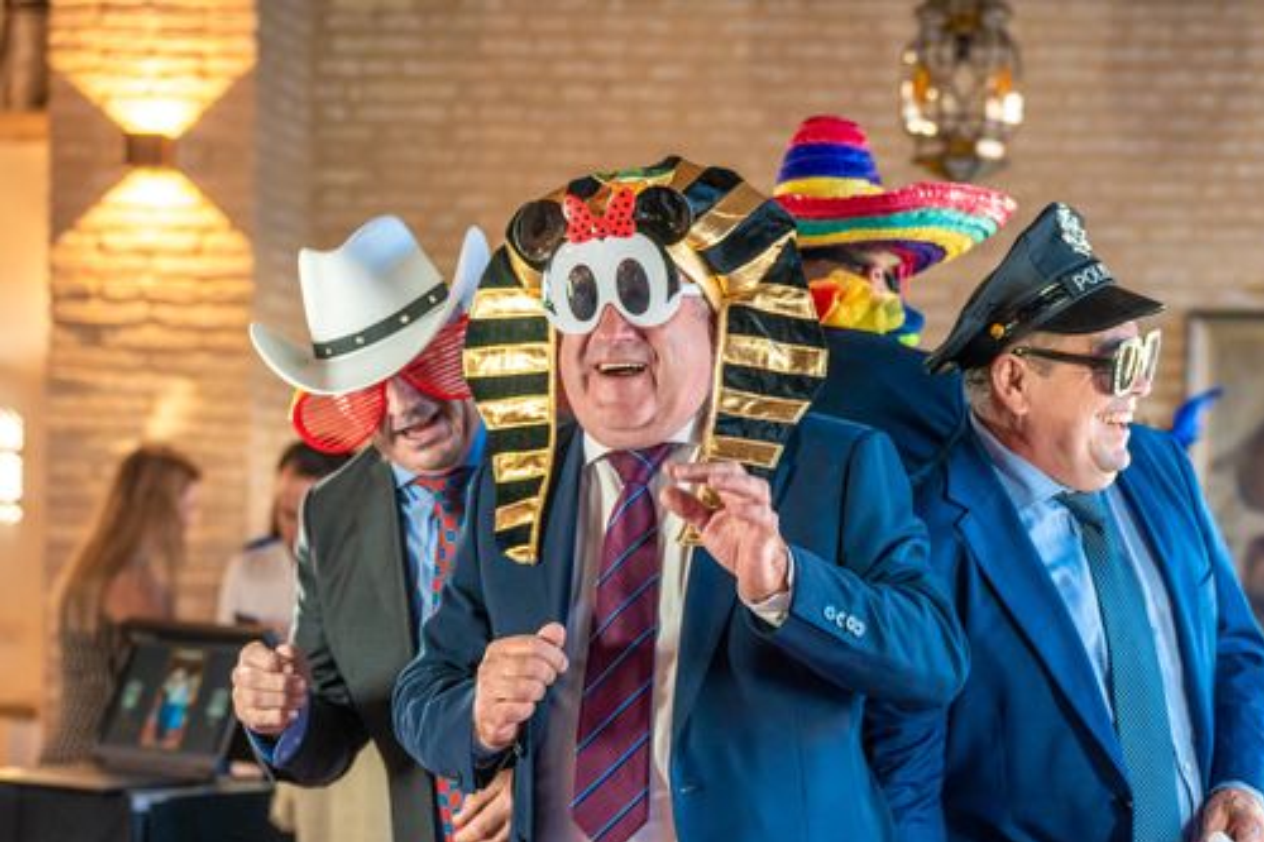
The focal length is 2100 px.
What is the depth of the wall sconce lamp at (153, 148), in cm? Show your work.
Opposite edges: (123, 150), (176, 152)
True size ≈ 20.2 cm
Apparent size = √((176 - 123)² + (152 - 150)²) = 53 px
Depth = focal length · true size / apparent size = 2100 · 20.2 / 53 = 800.4 cm
